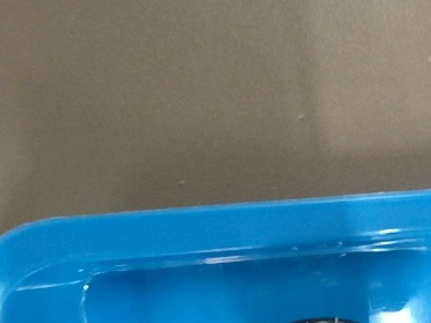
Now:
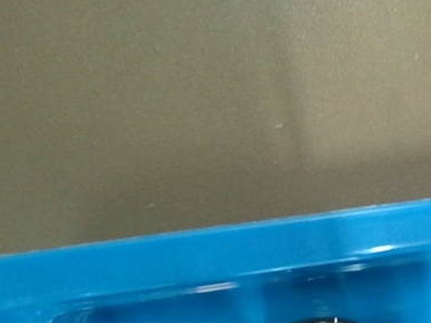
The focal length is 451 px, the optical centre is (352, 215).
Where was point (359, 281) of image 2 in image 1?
[367, 260]
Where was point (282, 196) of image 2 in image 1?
[300, 180]
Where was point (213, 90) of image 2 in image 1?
[243, 81]
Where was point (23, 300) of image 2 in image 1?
[74, 257]
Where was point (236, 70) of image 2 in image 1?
[265, 63]
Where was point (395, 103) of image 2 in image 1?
[408, 101]
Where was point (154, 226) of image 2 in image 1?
[184, 201]
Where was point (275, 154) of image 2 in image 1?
[296, 142]
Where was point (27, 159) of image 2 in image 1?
[75, 134]
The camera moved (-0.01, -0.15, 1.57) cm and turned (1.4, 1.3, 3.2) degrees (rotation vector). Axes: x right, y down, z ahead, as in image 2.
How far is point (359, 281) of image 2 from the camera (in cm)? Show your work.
Match in image 1: (367, 260)
Lens distortion: small
Corrected for the turn = (367, 260) rotated by (-1.4, -1.3, -3.2) degrees = (360, 271)
Disparity in y = 271 − 281 = -10 px
Pixels from centre = 271 − 215 = 56 px
Depth = (focal length × move down − pixels from centre × move ahead) ÷ disparity = (451 × (-0.15) − 56 × 1.57) ÷ (-10) = (-67.65 − 87.92) ÷ (-10) = -155.57 ÷ (-10) = 15.6 cm
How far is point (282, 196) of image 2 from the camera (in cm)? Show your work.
Match in image 1: (300, 180)
Lens distortion: small
Corrected for the turn = (300, 180) rotated by (-1.4, -1.3, -3.2) degrees = (288, 194)
Disparity in x = 288 − 282 = 6 px, too small to triangulate
Depth ≈ 15.3 cm
